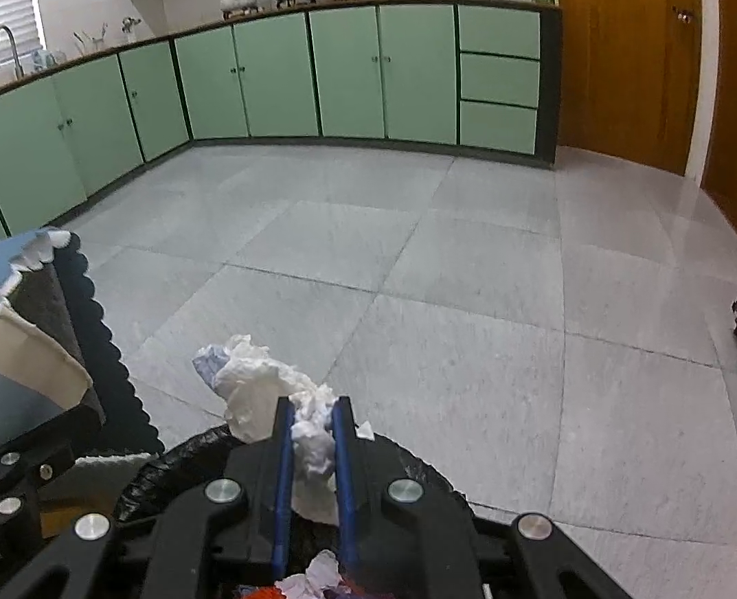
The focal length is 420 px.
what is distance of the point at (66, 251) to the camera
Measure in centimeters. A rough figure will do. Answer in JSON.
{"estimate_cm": 40}
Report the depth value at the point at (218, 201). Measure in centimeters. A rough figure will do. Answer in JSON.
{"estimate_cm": 162}
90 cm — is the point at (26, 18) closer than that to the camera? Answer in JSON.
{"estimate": false}
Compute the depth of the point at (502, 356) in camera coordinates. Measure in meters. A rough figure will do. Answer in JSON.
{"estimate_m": 0.88}
